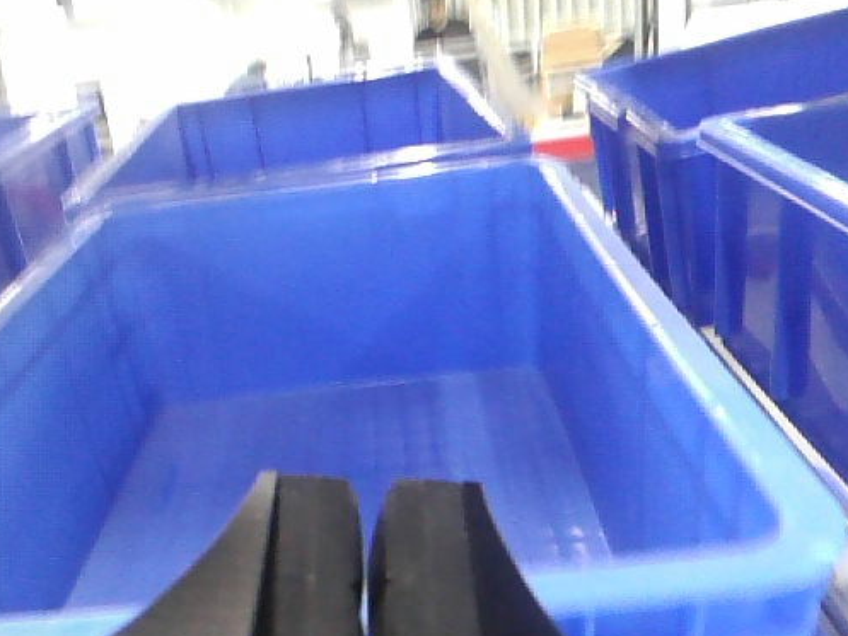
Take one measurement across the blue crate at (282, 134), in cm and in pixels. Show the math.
Real size ~ 34.0 cm
Opposite edges: (113, 157), (489, 108)
Size in the image = sqrt((489 - 113)**2 + (157 - 108)**2) = 379 px
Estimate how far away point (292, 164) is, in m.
1.078
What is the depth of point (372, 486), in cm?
51.9
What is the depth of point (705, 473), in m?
0.278
